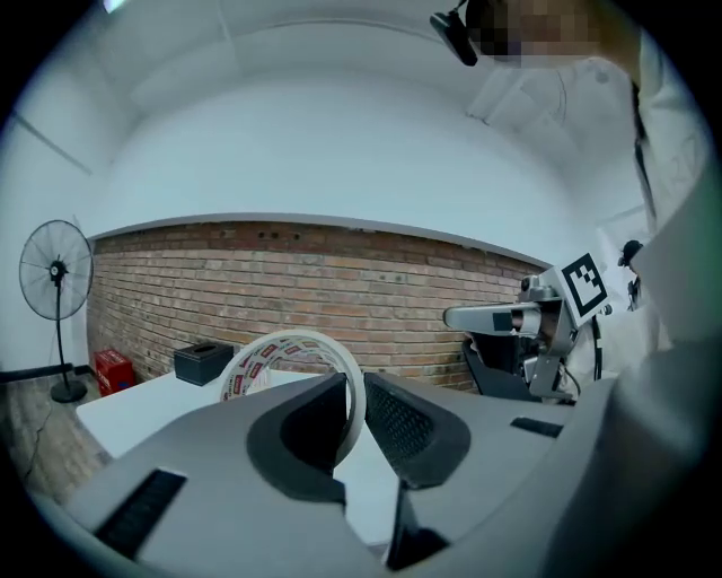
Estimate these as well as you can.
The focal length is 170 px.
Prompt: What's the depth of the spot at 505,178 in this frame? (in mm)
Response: roughly 994 millimeters

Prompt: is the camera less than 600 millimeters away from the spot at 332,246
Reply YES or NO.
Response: NO

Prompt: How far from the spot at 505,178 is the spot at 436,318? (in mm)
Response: roughly 1299 millimeters

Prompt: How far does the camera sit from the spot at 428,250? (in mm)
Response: roughly 961 millimeters

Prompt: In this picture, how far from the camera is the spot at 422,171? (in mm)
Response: roughly 857 millimeters

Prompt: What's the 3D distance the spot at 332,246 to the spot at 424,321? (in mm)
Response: roughly 648 millimeters

